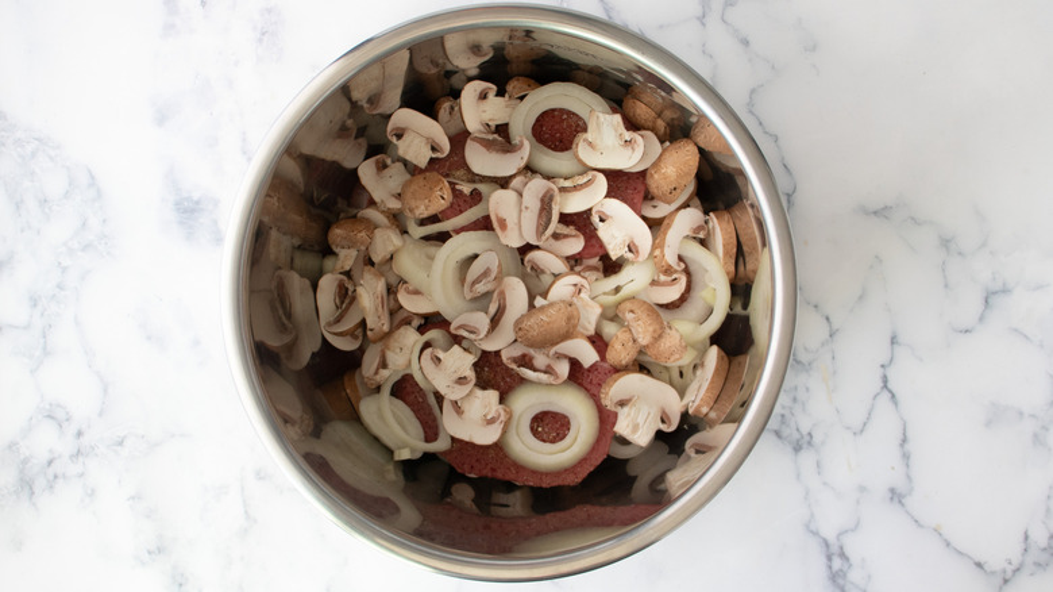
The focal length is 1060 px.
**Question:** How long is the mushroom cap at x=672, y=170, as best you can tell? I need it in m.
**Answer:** 0.032 meters

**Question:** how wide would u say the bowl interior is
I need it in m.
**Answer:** 0.264 meters

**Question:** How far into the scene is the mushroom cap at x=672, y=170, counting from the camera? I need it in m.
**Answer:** 0.510 meters

